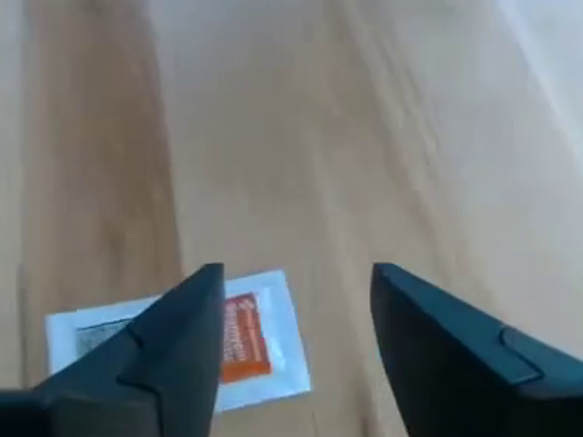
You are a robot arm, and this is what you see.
> How far is the white packet located at (264, 367) displaced vertically from the end effector's aim, in the end effector frame? I need it in cm.
Approximately 3.2 cm down.
> how much to nudge the hand left or right for the white packet located at (264, 367)
I need it in cm.
Roughly 0.8 cm left for the white packet located at (264, 367).
> how much further does the gripper need to advance to be level with the white packet located at (264, 367)
I need it in cm.
Close to 1.1 cm.
